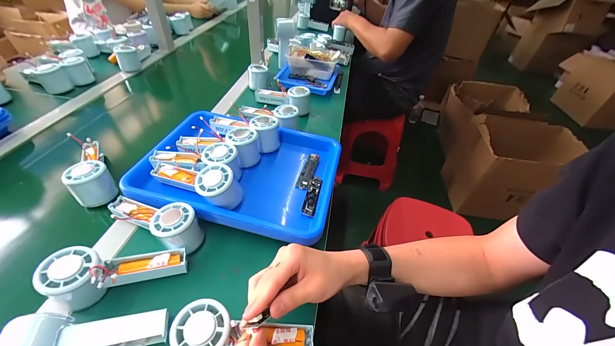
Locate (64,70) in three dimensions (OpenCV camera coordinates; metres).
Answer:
(-0.634, -0.268, 0.677)

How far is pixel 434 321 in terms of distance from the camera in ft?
1.259

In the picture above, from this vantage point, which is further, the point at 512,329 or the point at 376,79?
the point at 376,79

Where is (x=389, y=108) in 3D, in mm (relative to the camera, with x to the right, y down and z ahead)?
(385, -302, 1217)

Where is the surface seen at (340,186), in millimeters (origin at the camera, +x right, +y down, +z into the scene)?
(202, 80, 1589)

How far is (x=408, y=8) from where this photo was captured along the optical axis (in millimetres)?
859

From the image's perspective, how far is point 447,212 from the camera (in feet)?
2.781

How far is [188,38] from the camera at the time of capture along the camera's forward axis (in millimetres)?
1099

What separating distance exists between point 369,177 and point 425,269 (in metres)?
1.176

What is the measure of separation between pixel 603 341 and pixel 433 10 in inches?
39.32

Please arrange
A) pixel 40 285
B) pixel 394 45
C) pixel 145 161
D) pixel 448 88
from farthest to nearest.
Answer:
pixel 448 88 → pixel 394 45 → pixel 145 161 → pixel 40 285

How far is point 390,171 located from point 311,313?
1.235 meters

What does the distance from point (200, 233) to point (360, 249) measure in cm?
23.7

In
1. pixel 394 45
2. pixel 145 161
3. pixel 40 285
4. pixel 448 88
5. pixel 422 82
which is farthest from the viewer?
pixel 448 88

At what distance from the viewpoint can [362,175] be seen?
1.513 m

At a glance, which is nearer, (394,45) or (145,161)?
(145,161)

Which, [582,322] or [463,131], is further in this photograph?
[463,131]

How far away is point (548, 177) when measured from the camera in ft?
3.853

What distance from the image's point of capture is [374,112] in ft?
4.062

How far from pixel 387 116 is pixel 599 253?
3.586 ft

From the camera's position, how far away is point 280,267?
11.26 inches

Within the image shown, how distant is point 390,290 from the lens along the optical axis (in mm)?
320

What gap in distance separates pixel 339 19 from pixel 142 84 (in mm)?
804
